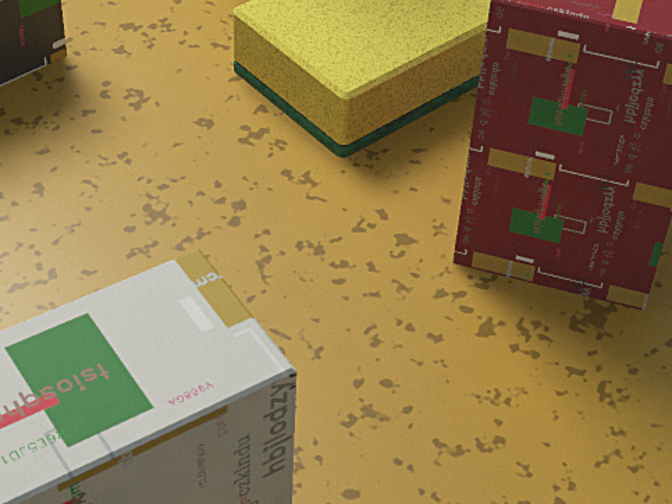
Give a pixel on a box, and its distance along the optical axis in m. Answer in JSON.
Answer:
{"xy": [590, 98], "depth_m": 0.470}

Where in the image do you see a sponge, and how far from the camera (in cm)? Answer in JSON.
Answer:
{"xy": [370, 38], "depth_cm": 58.3}

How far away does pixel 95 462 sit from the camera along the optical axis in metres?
0.259

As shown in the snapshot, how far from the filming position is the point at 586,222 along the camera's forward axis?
19.99 inches

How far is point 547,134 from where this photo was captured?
48.6 centimetres

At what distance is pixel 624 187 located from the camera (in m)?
0.492

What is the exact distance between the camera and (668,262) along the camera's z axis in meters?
0.549

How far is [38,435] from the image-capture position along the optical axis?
0.861ft

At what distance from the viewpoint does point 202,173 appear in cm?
57.2
